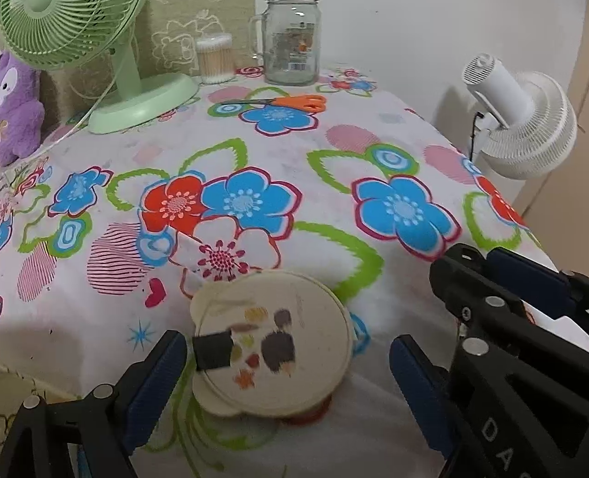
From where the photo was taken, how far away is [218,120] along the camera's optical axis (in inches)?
10.83

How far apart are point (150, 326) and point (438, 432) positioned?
0.137m

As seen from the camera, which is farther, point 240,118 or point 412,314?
point 240,118

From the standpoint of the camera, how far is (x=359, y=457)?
9.2 centimetres

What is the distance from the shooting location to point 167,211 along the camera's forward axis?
0.185m

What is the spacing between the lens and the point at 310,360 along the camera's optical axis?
0.115 m

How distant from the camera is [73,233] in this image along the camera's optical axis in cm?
17.2

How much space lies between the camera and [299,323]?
0.411 feet

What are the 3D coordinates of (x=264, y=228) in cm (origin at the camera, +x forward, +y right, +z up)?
(17.4, -1.8, 0.6)

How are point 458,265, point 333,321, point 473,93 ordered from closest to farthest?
point 458,265
point 333,321
point 473,93

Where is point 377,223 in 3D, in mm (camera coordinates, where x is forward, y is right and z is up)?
(178, 54, 10)

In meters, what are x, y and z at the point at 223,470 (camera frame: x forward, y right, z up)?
(0.087, -0.029, -0.098)

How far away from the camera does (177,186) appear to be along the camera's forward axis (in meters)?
0.203

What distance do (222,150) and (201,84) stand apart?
227 mm

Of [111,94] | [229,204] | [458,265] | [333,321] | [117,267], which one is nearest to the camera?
[458,265]

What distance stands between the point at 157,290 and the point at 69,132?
1.173ft

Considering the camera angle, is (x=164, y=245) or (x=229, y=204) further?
(x=229, y=204)

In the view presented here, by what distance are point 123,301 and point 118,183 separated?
0.125 meters

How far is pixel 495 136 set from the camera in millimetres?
468

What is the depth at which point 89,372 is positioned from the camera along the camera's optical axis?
0.355 feet

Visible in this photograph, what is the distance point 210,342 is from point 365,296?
8.2 centimetres

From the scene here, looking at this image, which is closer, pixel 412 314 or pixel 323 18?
pixel 412 314

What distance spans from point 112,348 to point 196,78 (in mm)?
430
